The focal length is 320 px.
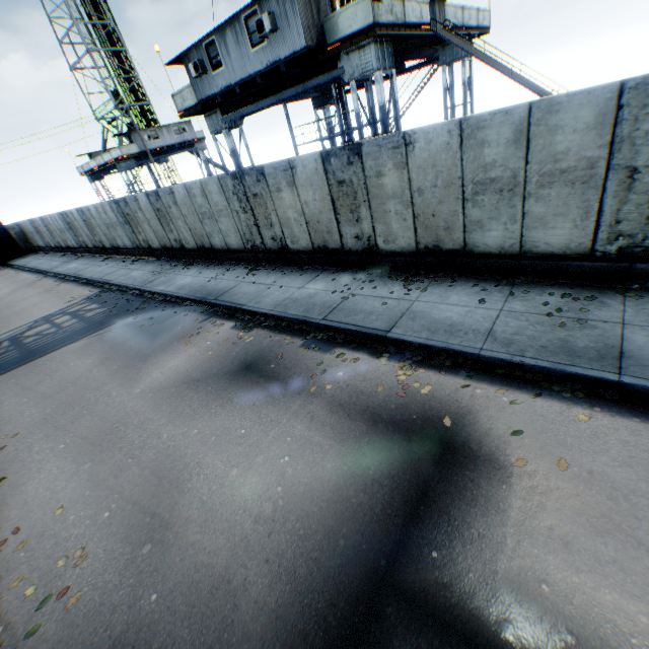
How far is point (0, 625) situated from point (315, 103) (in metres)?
27.4

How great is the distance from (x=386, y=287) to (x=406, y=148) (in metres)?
3.29

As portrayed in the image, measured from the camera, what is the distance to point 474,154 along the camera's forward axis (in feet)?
22.0

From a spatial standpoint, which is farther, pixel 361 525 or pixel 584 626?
pixel 361 525

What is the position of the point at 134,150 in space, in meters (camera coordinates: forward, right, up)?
(32.22, -18.88, 17.27)

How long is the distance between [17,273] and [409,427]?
122 feet

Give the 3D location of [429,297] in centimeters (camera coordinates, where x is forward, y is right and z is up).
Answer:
(770, 249, 64)

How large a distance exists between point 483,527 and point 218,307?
931 cm

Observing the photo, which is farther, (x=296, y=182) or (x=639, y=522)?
(x=296, y=182)

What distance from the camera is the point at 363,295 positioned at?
8.60 m

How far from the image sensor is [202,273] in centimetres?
1397

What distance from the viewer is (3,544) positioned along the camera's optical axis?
5.05m

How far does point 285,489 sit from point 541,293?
624 centimetres

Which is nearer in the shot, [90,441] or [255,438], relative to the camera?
[255,438]

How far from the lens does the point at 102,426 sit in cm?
695

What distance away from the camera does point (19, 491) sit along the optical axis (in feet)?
19.4

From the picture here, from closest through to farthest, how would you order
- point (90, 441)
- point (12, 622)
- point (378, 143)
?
point (12, 622) < point (90, 441) < point (378, 143)

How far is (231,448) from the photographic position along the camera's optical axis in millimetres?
5535

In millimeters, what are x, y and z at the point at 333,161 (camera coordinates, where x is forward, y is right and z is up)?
(8719, 232, 4373)

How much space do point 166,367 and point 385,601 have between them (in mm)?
7108

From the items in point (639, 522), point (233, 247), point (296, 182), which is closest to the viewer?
point (639, 522)

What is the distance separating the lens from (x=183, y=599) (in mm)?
3783

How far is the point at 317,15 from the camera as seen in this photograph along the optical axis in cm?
1116
